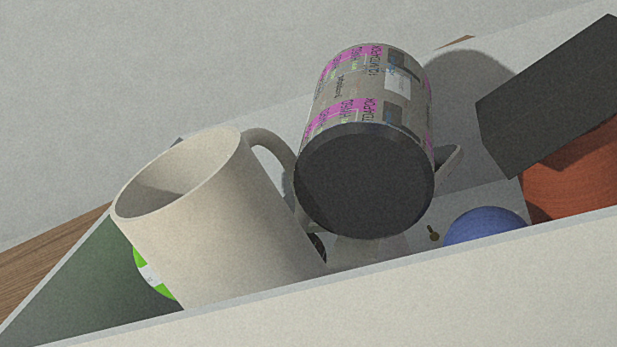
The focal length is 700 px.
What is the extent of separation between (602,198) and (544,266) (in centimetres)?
18.3

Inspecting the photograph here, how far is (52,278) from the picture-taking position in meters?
0.414

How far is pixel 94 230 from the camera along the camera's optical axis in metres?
0.462

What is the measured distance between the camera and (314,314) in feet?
0.951

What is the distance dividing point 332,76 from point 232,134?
3.20 inches

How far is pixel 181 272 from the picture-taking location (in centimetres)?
33.8

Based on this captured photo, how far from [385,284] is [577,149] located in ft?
0.628

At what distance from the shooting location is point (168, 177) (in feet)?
1.272

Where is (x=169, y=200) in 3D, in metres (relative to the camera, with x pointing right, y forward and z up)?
(-0.077, 0.390, -0.015)

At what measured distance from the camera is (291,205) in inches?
20.21

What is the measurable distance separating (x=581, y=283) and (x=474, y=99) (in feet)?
0.972

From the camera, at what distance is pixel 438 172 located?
1.373 feet

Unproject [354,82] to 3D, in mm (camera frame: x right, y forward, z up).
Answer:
(26, 388, 50)

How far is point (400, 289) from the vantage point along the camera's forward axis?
0.908 ft

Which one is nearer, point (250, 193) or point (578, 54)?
point (250, 193)
